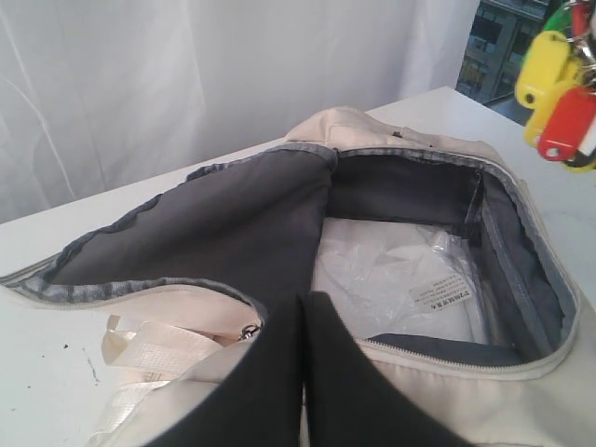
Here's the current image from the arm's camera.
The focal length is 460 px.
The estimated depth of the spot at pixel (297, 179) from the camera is 18.2 inches.
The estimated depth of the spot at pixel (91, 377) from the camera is 17.0 inches.
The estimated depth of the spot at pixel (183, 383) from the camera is 9.5 inches.
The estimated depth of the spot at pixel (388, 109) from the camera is 36.2 inches.
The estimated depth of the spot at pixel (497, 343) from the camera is 14.7 inches.
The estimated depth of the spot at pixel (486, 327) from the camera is 15.3 inches.
